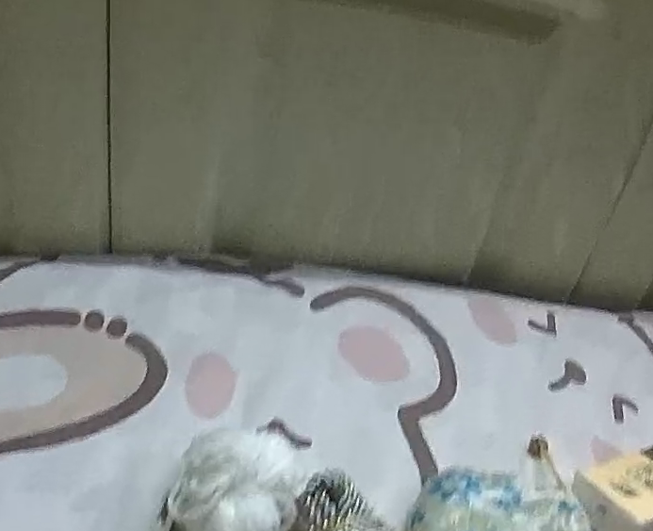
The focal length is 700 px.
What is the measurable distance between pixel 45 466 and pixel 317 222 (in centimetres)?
25.0

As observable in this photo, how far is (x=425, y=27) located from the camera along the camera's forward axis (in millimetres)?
425

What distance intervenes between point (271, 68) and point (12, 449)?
0.275 m

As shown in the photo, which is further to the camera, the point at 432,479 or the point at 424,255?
the point at 424,255

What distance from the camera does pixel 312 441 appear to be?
400 mm

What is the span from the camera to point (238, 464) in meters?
0.314

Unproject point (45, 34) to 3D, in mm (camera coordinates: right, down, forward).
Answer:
(-164, -148, 395)

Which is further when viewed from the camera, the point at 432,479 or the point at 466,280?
the point at 466,280

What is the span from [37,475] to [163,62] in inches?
10.20

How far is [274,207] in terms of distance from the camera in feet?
1.593

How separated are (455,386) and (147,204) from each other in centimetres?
24.0

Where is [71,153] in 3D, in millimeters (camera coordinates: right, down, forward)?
(-167, -79, 449)

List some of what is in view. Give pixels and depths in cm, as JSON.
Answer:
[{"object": "blue-patterned pouch", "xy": [502, 530], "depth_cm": 32.1}, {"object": "bear-print mat", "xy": [51, 464], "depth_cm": 34.3}, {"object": "small tan box", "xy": [640, 492], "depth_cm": 37.5}, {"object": "white fluffy pompom", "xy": [229, 502], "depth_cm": 30.3}]

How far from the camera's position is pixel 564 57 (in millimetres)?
437

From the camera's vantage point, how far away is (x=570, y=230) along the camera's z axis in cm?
52.4

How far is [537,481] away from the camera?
415 millimetres

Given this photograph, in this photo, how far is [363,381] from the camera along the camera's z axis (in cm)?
44.9
